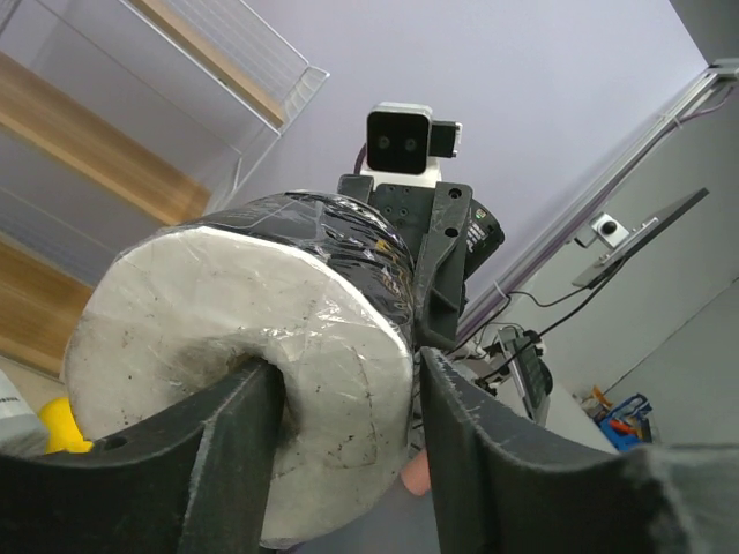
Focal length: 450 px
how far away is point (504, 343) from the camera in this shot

The z-distance from the camera to point (504, 343) is 85.2 centimetres.

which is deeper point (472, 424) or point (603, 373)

From the camera's viewpoint, the farther of point (472, 424) and point (603, 373) is point (603, 373).

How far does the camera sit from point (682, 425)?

In camera coordinates, point (682, 425) has a depth of 243.5 centimetres.

